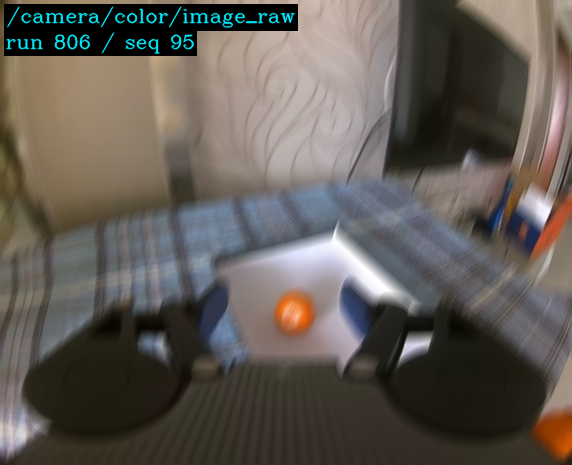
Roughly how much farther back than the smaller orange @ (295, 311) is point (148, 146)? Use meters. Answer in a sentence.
Along the depth axis, point (148, 146) lies beyond the smaller orange @ (295, 311) by 0.187 metres.

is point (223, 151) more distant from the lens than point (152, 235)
Yep

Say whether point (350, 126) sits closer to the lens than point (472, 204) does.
Yep

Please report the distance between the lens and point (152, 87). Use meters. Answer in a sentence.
The distance from the camera to point (152, 87) is 0.375 metres.

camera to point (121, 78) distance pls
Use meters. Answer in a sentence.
Point (121, 78) has a depth from the camera of 0.343 metres.

